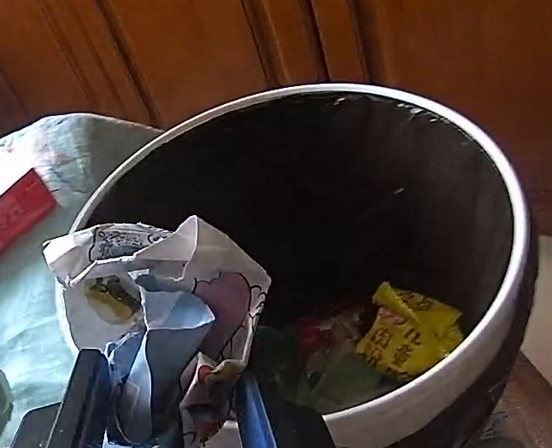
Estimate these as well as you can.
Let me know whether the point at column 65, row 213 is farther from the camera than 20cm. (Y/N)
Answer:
Y
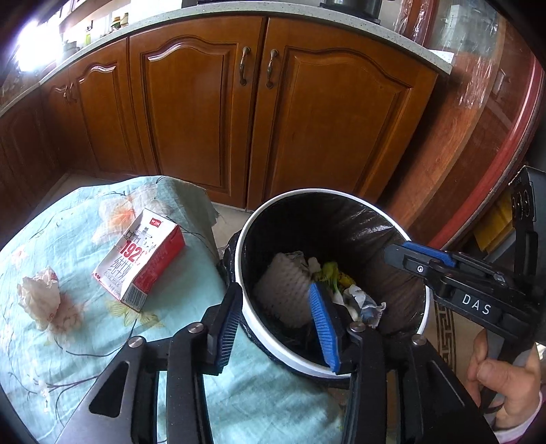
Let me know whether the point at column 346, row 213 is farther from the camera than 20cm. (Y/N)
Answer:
Y
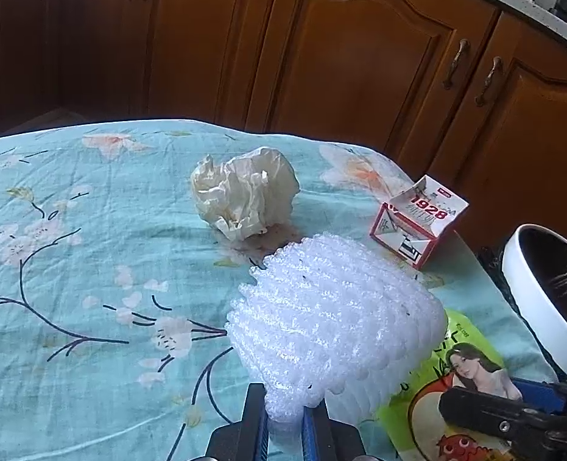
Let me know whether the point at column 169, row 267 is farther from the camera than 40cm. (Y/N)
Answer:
N
